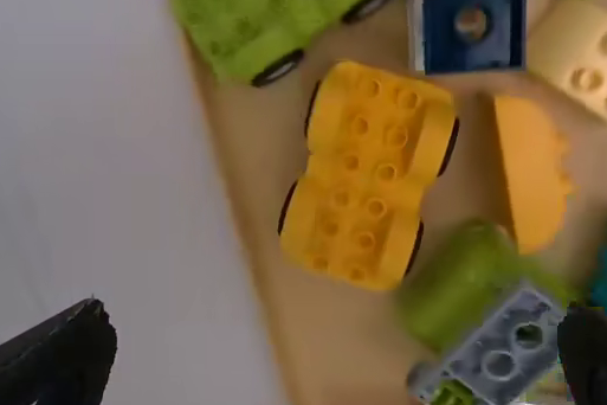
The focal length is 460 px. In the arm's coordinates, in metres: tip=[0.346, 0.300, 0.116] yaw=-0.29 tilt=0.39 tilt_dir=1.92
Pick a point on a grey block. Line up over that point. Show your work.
Grey block: pixel (498, 354)
Where the gripper would land: (392, 203)
Gap right in the image ≈ 0.045 m
Gap up in the image ≈ -0.057 m
Image right, in the arm's axes = (cos(yaw), sin(yaw)) = (cos(-0.29), sin(-0.29)) = (0.958, -0.286)
Image up, in the arm's axes = (-sin(yaw), cos(yaw)) = (0.286, 0.958)
Move = gap right × image right + gap up × image up = 0.045 × (0.958, -0.286) + (-0.057) × (0.286, 0.958) = (0.027, -0.067) m
New position = tip + move = (0.346, 0.300) + (0.027, -0.067) = (0.373, 0.233) m
Length of the move = √(0.027² + (-0.067)²) = 0.072 m
Lined up to begin with (within 0.02 m)? 0.072 ≥ 0.02, so no
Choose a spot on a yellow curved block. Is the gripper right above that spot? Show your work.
Yellow curved block: pixel (530, 173)
Where the gripper would land: (392, 203)
Gap right in the image ≈ 0.056 m
Gap up in the image ≈ 0.015 m
Image right, in the arm's axes = (cos(yaw), sin(yaw)) = (cos(-0.29), sin(-0.29)) = (0.958, -0.286)
Image up, in the arm's axes = (-sin(yaw), cos(yaw)) = (0.286, 0.958)
Move = gap right × image right + gap up × image up = 0.056 × (0.958, -0.286) + 0.015 × (0.286, 0.958) = (0.058, -0.002) m
New position = tip + move = (0.346, 0.300) + (0.058, -0.002) = (0.404, 0.298) m
Length of the move = √(0.058² + (-0.002)²) = 0.058 m
Lined up (within 0.02 m)? 0.058 ≥ 0.02, so no
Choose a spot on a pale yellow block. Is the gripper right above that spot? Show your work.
Pale yellow block: pixel (604, 62)
Where the gripper would land: (392, 203)
Gap right in the image ≈ 0.083 m
Gap up in the image ≈ 0.059 m
Image right, in the arm's axes = (cos(yaw), sin(yaw)) = (cos(-0.29), sin(-0.29)) = (0.958, -0.286)
Image up, in the arm's axes = (-sin(yaw), cos(yaw)) = (0.286, 0.958)
Move = gap right × image right + gap up × image up = 0.083 × (0.958, -0.286) + 0.059 × (0.286, 0.958) = (0.096, 0.033) m
New position = tip + move = (0.346, 0.300) + (0.096, 0.033) = (0.442, 0.333) m
Length of the move = √(0.096² + 0.033²) = 0.102 m
Lined up (within 0.02 m)? 0.102 ≥ 0.02, so no
